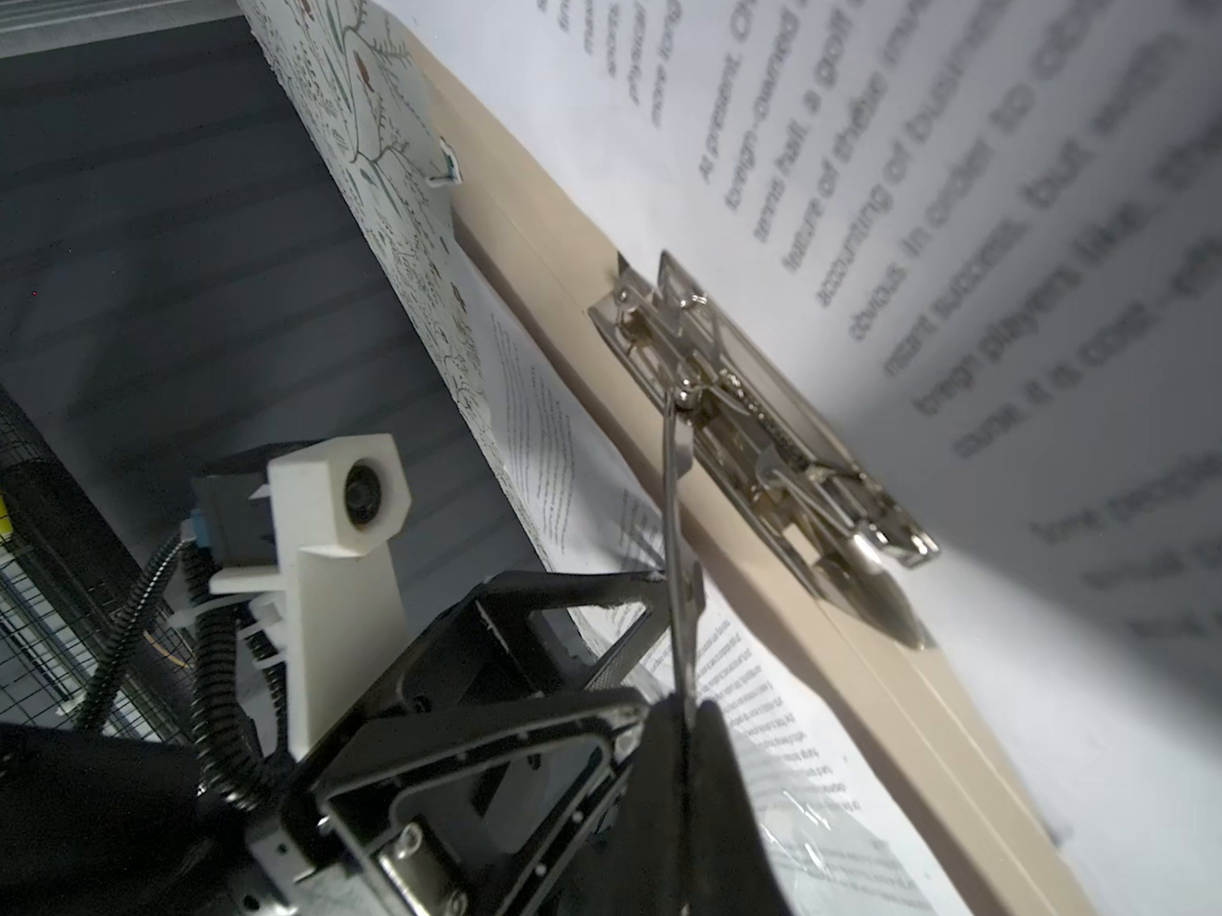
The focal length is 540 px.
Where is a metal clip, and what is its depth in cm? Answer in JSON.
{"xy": [816, 507], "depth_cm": 10.4}
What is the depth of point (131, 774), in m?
0.162
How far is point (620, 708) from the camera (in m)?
0.144
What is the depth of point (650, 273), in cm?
11.6
